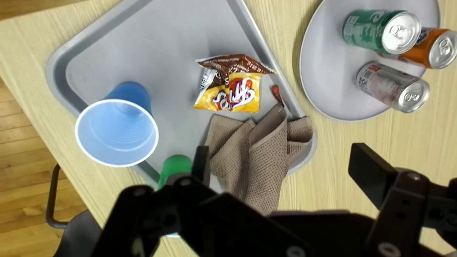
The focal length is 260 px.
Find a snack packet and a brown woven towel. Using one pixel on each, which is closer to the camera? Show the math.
Snack packet: at (234, 71), depth ≈ 38.0 cm
Brown woven towel: at (254, 150), depth ≈ 43.1 cm
Comparison: 38.0 < 43.1
Closer to the camera: snack packet
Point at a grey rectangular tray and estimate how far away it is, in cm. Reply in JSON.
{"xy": [141, 45], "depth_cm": 38.3}
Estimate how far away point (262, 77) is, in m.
0.442
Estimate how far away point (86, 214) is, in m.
0.897
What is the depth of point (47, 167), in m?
1.210
